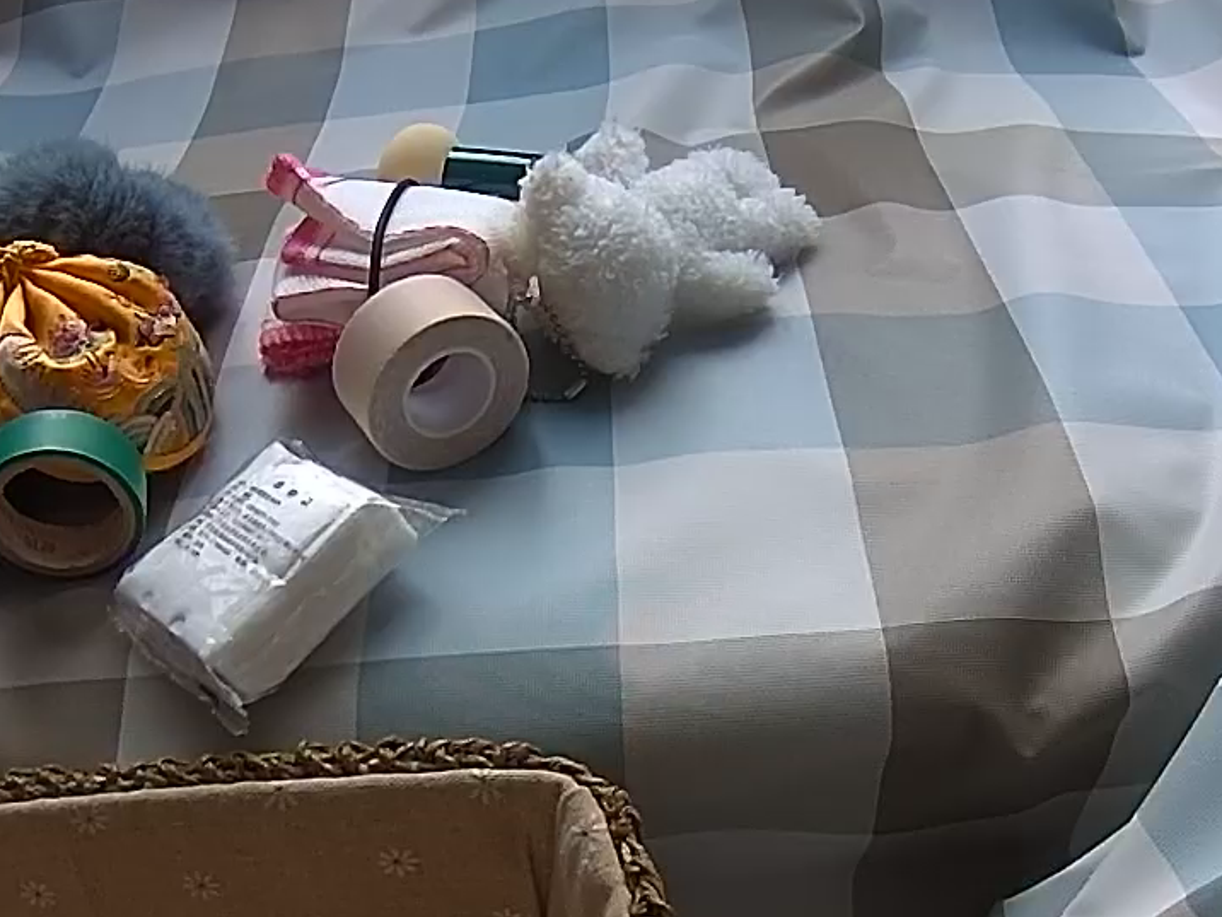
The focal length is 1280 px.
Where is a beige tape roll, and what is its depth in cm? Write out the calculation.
Pixel: (429, 371)
Opposite edges: (362, 429), (498, 313)
Size in the image = sqrt((498 - 362)^2 + (429 - 313)^2) = 179 px
Physical size: about 4.6 cm
Depth = focal length * physical size / size in the image = 1280 * 4.6 / 179 = 32.9 cm
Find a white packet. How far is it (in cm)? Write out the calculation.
Pixel: (239, 595)
Opposite edges: (164, 670), (352, 481)
Size in the image = sqrt((352 - 164)^2 + (670 - 481)^2) = 267 px
Physical size: about 6.4 cm
Depth = focal length * physical size / size in the image = 1280 * 6.4 / 267 = 30.7 cm
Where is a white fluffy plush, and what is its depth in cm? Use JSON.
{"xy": [637, 248], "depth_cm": 34.7}
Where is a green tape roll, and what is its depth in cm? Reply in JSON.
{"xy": [58, 502], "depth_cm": 32.3}
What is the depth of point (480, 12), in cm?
55.0
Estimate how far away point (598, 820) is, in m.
0.264
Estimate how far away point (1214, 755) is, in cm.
24.2
